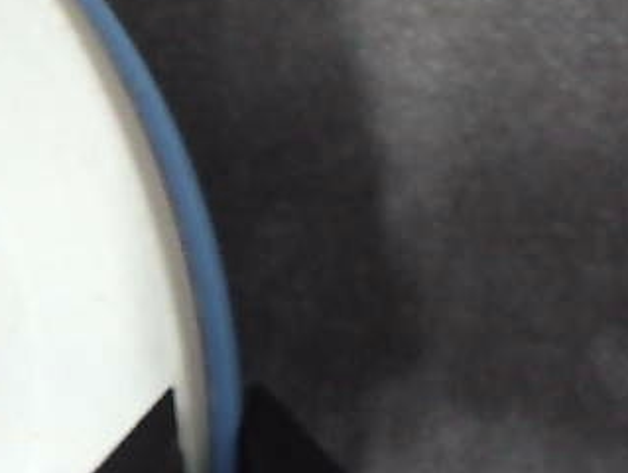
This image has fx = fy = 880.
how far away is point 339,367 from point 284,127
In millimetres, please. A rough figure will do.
roughly 39 mm
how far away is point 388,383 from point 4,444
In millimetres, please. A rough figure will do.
roughly 67 mm
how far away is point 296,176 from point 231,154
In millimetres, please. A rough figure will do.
roughly 12 mm
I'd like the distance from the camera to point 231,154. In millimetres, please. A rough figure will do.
Depth: 146 mm.
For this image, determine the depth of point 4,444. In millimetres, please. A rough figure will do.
About 150 mm from the camera.
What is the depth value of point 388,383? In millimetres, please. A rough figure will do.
Around 137 mm.
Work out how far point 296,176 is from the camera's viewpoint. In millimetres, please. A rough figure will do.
It's 142 mm away.
